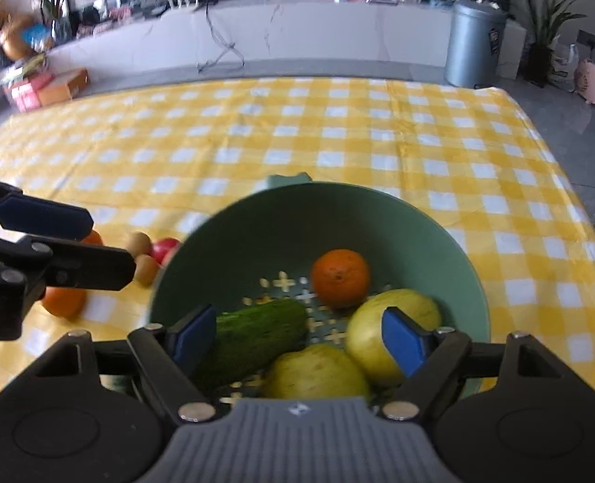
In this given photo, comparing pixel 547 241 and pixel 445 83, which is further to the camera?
pixel 445 83

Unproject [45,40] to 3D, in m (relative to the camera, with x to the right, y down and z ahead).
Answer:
(-1.651, -1.284, 1.517)

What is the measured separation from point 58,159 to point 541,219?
675 mm

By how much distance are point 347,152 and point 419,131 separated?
0.111 metres

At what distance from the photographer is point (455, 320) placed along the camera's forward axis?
19.7 cm

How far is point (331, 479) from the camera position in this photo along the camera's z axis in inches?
1.54

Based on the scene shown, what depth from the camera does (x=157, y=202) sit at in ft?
1.191

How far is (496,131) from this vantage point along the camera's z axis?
16.37 inches

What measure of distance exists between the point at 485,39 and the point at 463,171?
3.987 feet

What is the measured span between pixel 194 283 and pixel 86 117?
519mm

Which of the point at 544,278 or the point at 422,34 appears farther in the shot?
the point at 422,34

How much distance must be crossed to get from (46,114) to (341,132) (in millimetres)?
652

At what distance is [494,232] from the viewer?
30.3 centimetres

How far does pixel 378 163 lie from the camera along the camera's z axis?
1.245ft

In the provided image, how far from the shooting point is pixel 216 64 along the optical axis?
63.59 inches

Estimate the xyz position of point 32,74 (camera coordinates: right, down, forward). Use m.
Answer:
(-1.691, -1.040, 1.527)

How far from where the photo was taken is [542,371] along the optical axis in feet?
0.215

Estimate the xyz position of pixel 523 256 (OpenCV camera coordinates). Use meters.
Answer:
(0.217, 0.016, 0.283)

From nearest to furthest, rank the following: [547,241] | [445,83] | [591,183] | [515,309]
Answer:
[515,309] → [547,241] → [591,183] → [445,83]

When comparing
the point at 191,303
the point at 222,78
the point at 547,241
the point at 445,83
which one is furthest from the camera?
the point at 222,78

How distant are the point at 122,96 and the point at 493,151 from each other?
64.0cm

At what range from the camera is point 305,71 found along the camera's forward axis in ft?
4.836

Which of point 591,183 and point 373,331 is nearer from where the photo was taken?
point 373,331
